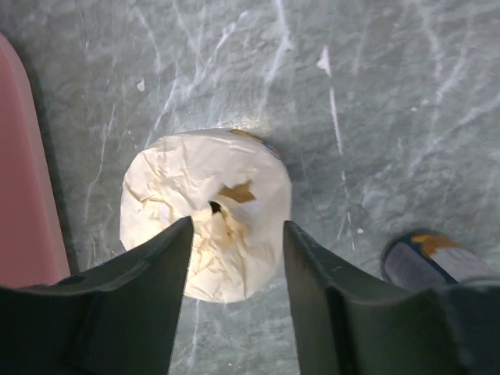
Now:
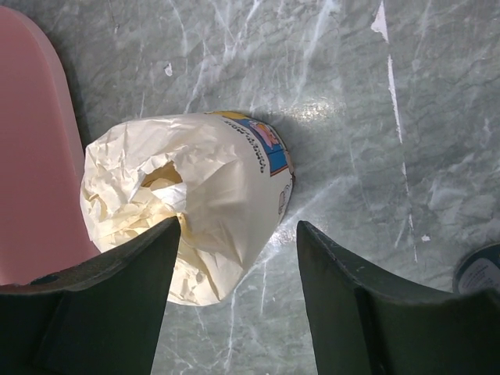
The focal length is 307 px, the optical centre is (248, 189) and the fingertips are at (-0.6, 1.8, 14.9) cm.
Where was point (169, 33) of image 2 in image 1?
[143, 53]
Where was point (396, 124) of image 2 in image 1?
[336, 140]
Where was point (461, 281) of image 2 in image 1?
[386, 263]
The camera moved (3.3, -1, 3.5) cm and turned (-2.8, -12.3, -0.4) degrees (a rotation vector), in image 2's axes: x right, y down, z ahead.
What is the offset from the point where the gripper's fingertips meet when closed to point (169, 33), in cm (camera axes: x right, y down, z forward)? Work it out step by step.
Match in image 1: (143, 53)
Lens distortion: small
Corrected for the turn = (143, 53) rotated by (2.8, 12.3, 0.4) degrees = (212, 41)
Parallax in x = 212 − 169 = 43 px
Pixels from centre = 212 − 248 = -36 px
Depth = (focal length × move right − pixels from centre × move ahead) ÷ parallax = (307 × 3.3 − (-36) × 3.5) ÷ 43 = (1013.1 − (-126)) ÷ 43 = 1139.1 ÷ 43 = 26.5 cm
Right of the camera ≈ -6.9 cm
Down from the camera ≈ -13.6 cm
Offset = (right, down, depth) − fingertips = (-6.9, -13.6, 26.5) − (-0.6, 1.8, 14.9) = (-6.3, -15.4, 11.6) cm
Is that point where the fingertips would close? no
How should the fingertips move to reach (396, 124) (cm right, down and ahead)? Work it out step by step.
Match in image 1: (336, 140)
Lens distortion: small
Corrected for the turn = (336, 140) rotated by (2.8, 12.3, 0.4) degrees = (415, 120)
Parallax in x = 415 − 396 = 19 px
Pixels from centre = 415 − 248 = 167 px
Depth = (focal length × move right − pixels from centre × move ahead) ÷ parallax = (307 × 3.3 − 167 × 3.5) ÷ 19 = (1013.1 − 584.5) ÷ 19 = 428.6 ÷ 19 = 22.6 cm
Right of the camera = (x − centre x) × depth ÷ focal length = (396 − 248) × 22.6 ÷ 307 = 10.9 cm
Down from the camera = (y − centre y) × depth ÷ focal length = (124 − 189) × 22.6 ÷ 307 = -4.8 cm
Offset = (right, down, depth) − fingertips = (10.9, -4.8, 22.6) − (-0.6, 1.8, 14.9) = (11.5, -6.6, 7.7) cm
Is that point where the fingertips would close? no
